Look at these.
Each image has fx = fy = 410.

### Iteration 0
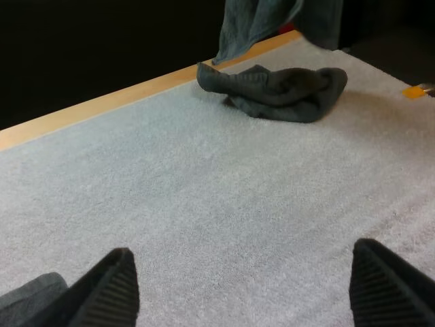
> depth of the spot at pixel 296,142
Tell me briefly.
65.3 centimeters or so.
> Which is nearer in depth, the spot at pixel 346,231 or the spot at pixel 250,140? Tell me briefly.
It looks like the spot at pixel 346,231 is nearer.
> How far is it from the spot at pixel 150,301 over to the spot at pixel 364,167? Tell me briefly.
About 35.4 centimeters, straight-line.

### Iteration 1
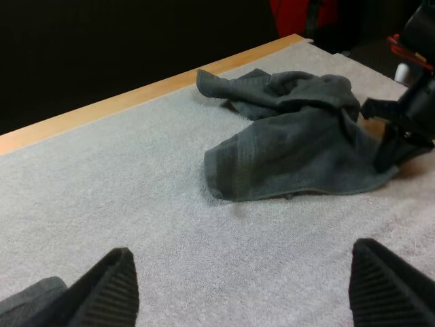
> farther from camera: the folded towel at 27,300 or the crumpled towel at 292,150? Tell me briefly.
The crumpled towel is the farther one.
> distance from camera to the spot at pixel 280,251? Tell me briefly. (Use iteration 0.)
Looks like 49.9 centimeters.

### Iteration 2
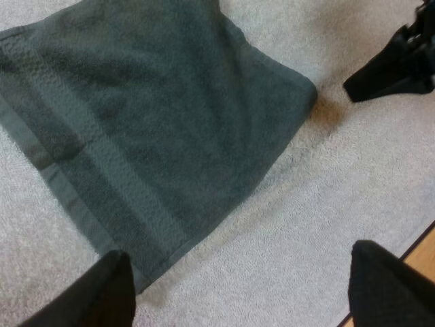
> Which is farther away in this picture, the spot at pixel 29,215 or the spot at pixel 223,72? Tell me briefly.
The spot at pixel 223,72.
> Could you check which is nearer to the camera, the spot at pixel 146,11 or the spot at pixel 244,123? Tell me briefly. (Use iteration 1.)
The spot at pixel 244,123 is closer.

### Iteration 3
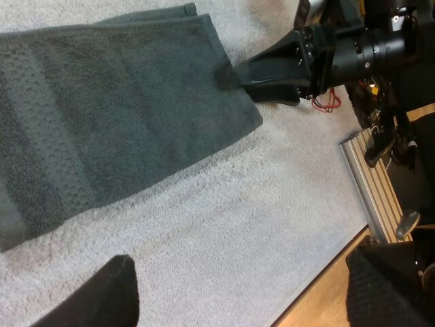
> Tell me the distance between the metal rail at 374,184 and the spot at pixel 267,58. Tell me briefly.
28.4 centimeters
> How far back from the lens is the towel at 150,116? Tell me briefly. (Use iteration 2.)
Depth: 43.0 centimeters.

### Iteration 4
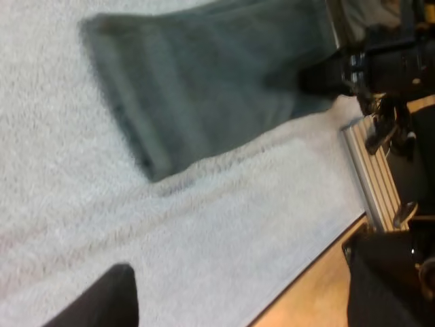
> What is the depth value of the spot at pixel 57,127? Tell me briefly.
About 31.5 centimeters from the camera.
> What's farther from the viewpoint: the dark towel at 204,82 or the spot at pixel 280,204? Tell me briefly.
The spot at pixel 280,204 sits farther back.
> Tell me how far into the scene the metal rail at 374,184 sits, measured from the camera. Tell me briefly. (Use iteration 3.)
That's 60.1 centimeters.

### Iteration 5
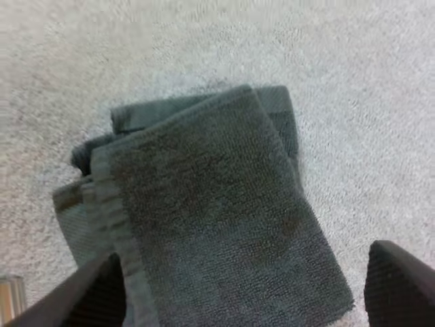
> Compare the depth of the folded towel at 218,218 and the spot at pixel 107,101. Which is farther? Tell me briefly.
the spot at pixel 107,101
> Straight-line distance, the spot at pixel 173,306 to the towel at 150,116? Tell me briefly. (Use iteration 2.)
About 18.9 centimeters apart.
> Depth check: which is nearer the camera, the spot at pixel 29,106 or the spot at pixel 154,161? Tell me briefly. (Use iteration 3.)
The spot at pixel 29,106 is nearer the lens.
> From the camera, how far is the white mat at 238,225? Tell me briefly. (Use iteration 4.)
The camera is 42.6 centimeters from the white mat at 238,225.
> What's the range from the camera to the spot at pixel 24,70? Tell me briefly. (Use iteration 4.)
About 30.7 centimeters.
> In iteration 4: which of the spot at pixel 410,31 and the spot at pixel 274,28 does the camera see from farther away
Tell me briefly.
I think the spot at pixel 274,28.
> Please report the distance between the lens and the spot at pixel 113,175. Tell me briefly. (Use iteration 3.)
I'd say 35.1 centimeters.
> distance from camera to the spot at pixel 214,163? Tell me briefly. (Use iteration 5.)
I'd say 25.6 centimeters.
